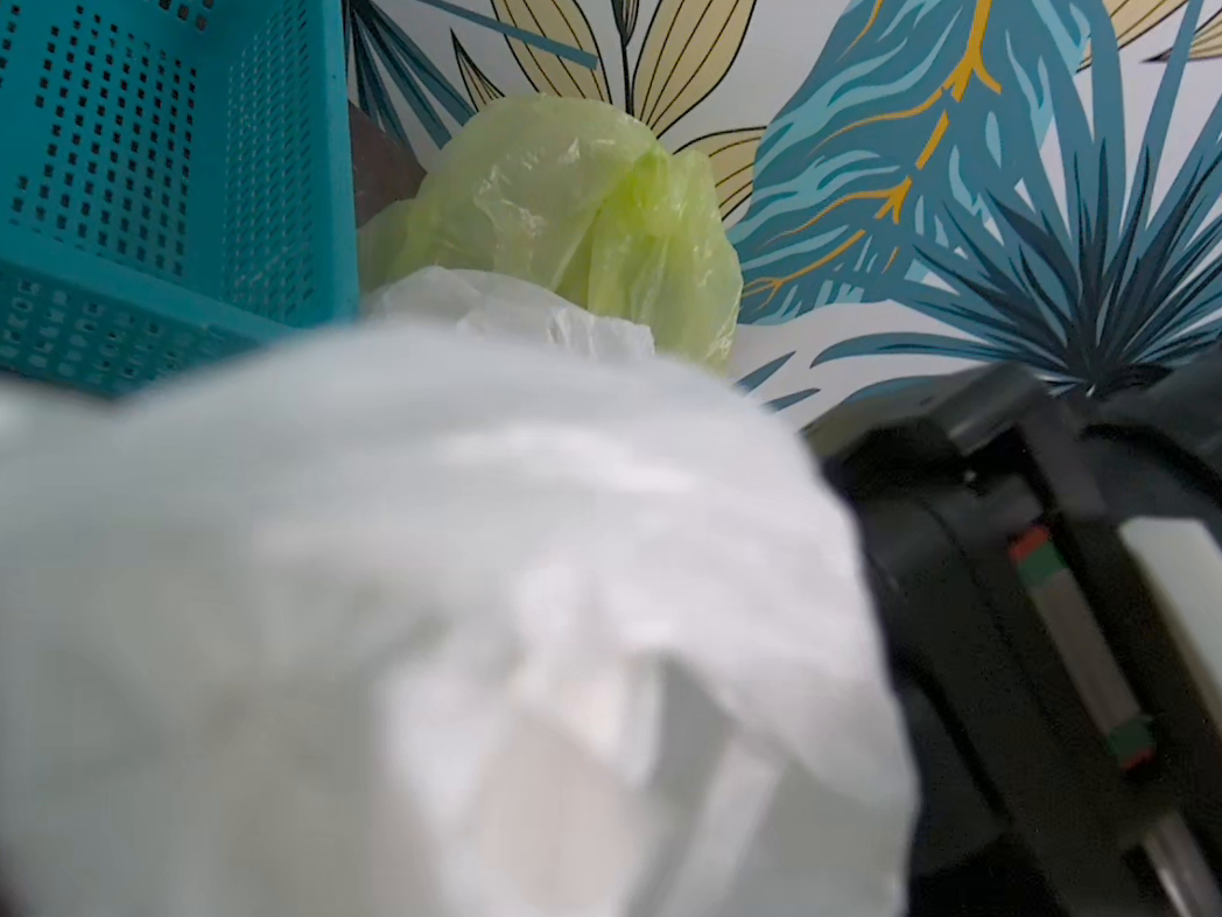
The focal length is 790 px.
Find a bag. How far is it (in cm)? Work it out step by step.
Pixel: (561, 201)
Opposite edges: (422, 183), (735, 253)
Span in pixels = √((735 − 422)² + (253 − 183)²) = 321 px
True span ≈ 19.6 cm
Depth = focal length × true span ÷ span in pixels = 790 × 19.6 ÷ 321 = 48.2 cm
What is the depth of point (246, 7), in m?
0.495
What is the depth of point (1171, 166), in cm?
59.3
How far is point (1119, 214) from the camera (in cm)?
62.1
